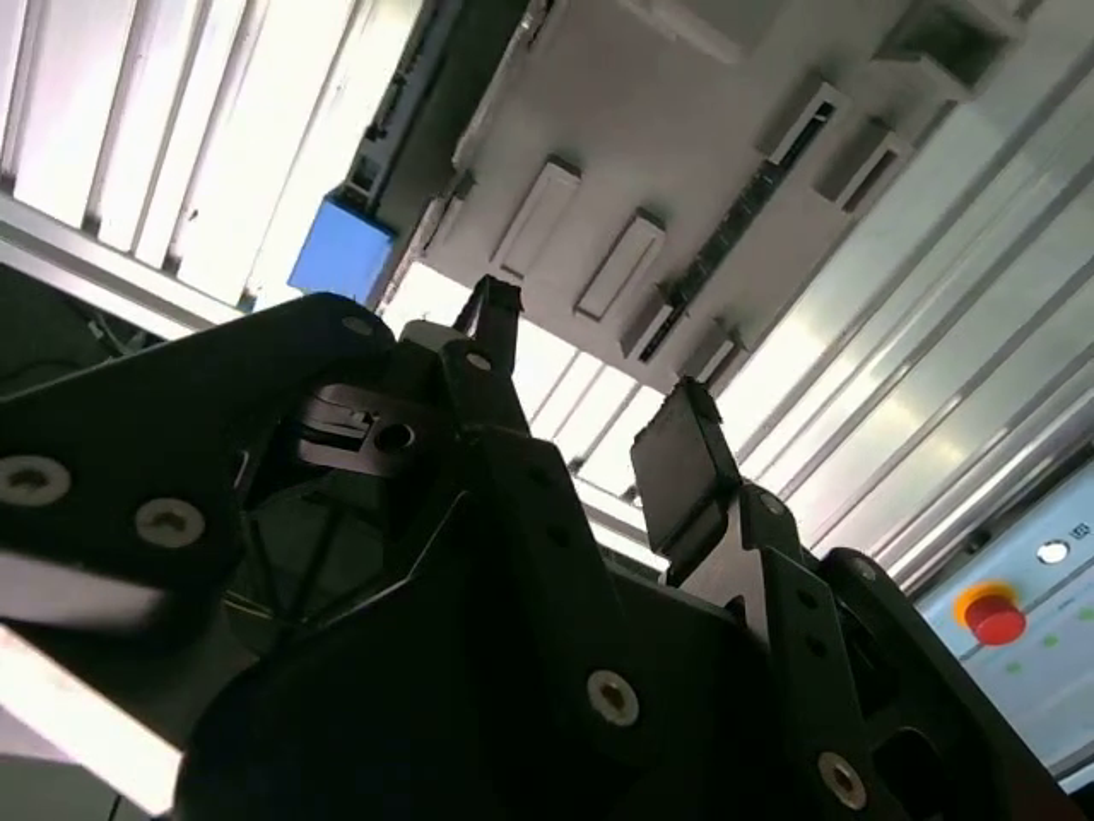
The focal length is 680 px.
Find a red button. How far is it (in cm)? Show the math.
Pixel: (997, 623)
Edges: (979, 599), (1011, 641)
Size in pixels = sqrt((1011 - 979)^2 + (641 - 599)^2) = 53 px
Real size: about 3.0 cm
Distance from the camera = focal length * real size / size in pixels = 680 * 3.0 / 53 = 38.5 cm
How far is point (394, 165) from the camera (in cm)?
16.6
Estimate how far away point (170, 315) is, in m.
0.355
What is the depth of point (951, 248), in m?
0.334
